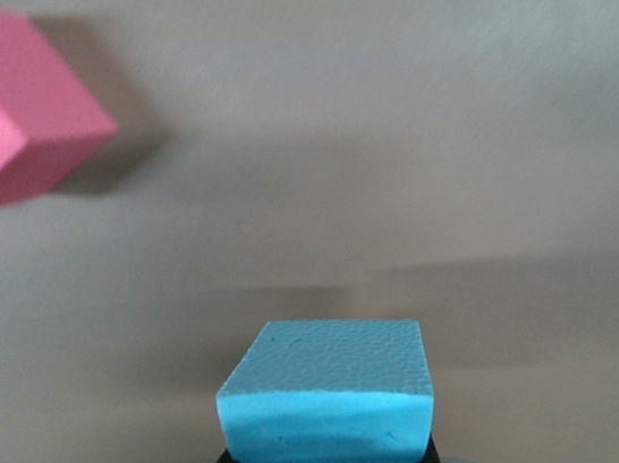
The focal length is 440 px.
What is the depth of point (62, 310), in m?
0.256
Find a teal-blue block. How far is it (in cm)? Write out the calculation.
Position in the image: (325, 402)
Endpoints: (223, 431), (430, 431)
Apparent size = 430 - 223 = 207 px
True size: about 5.5 cm
Depth = focal length * true size / apparent size = 440 * 5.5 / 207 = 11.7 cm
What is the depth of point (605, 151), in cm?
20.8
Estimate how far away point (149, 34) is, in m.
0.198
